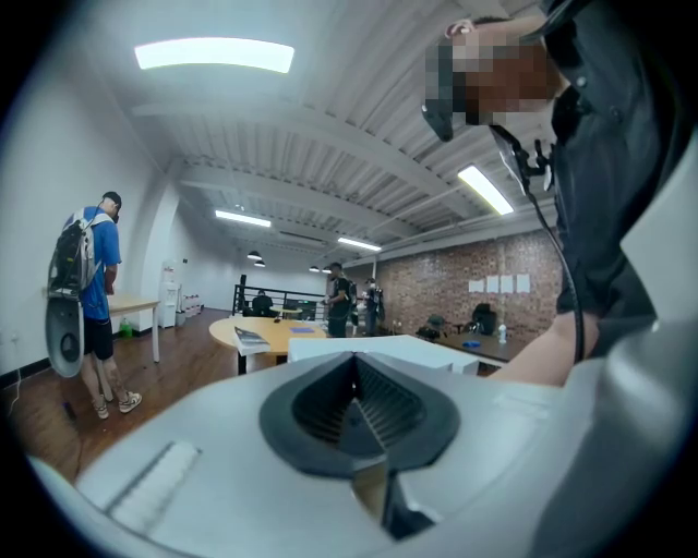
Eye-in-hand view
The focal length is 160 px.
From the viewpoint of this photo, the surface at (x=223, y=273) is 4.3 m away.
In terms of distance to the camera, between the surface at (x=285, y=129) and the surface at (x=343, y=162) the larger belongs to the surface at (x=343, y=162).
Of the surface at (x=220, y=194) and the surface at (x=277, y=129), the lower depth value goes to the surface at (x=277, y=129).
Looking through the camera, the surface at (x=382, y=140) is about 1.6 m away.
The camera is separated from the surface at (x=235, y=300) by 3.7 m.
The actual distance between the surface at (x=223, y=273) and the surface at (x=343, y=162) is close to 4.6 m.
